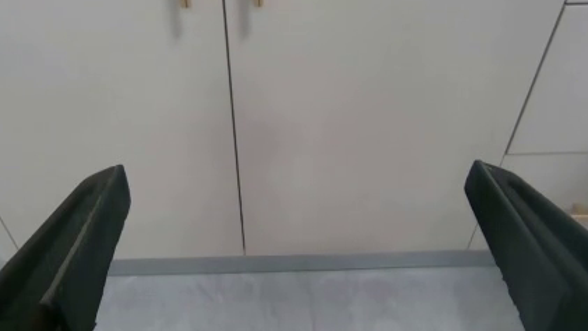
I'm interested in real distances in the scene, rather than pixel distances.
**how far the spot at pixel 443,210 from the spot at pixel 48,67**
approximately 66 centimetres

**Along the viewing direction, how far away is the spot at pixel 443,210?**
approximately 81 centimetres

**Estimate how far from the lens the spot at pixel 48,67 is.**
approximately 57 centimetres

